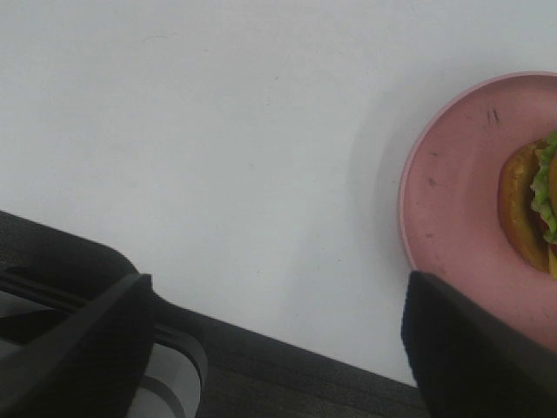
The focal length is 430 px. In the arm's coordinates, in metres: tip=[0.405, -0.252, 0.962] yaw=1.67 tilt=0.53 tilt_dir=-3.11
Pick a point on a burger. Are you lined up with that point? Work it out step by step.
Burger: at (525, 212)
Where the gripper would land: (261, 278)
Offset right in the image ≈ 0.181 m
Offset up in the image ≈ 0.045 m
Image right, in the arm's axes = (cos(yaw), sin(yaw)) = (cos(1.67), sin(1.67)) = (-0.099, 0.995)
Image up, in the arm's axes = (-sin(yaw), cos(yaw)) = (-0.995, -0.099)
Move = offset right · image right + offset up · image up = 0.181 · (-0.099, 0.995) + 0.045 · (-0.995, -0.099) = (-0.063, 0.176) m
New position = tip + move = (0.405, -0.252) + (-0.063, 0.176) = (0.342, -0.076) m
Distance to move = √((-0.063)² + 0.176²) = 0.187 m
Lined up (within 0.02 m)? 0.187 ≥ 0.02, so no
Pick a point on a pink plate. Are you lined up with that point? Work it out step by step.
Pink plate: at (452, 218)
Where the gripper would land: (261, 278)
Offset right in the image ≈ 0.136 m
Offset up in the image ≈ 0.043 m
Image right, in the arm's axes = (cos(yaw), sin(yaw)) = (cos(1.67), sin(1.67)) = (-0.099, 0.995)
Image up, in the arm's axes = (-sin(yaw), cos(yaw)) = (-0.995, -0.099)
Move = offset right · image right + offset up · image up = 0.136 · (-0.099, 0.995) + 0.043 · (-0.995, -0.099) = (-0.056, 0.131) m
New position = tip + move = (0.405, -0.252) + (-0.056, 0.131) = (0.349, -0.121) m
Distance to move = √((-0.056)² + 0.131²) = 0.142 m
Lined up (within 0.02 m)? 0.142 ≥ 0.02, so no
